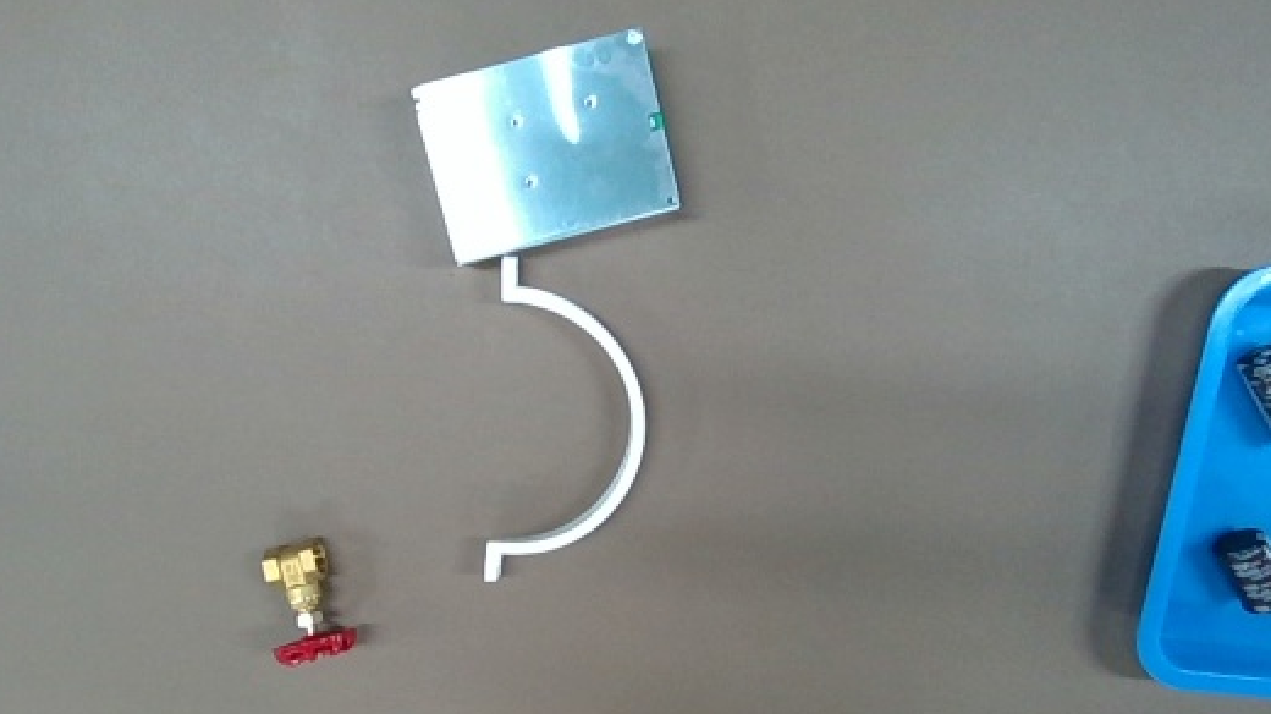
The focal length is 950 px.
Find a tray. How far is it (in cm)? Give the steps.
Position in the image: (1233, 480)
Edges: (1235, 284), (1235, 693)
Span in the image = 693 - 284 = 409 px
True span ≈ 25.4 cm
Distance from the camera = focal length * true span / span in the image = 950 * 25.4 / 409 = 59.0 cm
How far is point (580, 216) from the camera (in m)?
0.531
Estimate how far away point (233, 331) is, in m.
0.584
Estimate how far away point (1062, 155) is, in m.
0.556
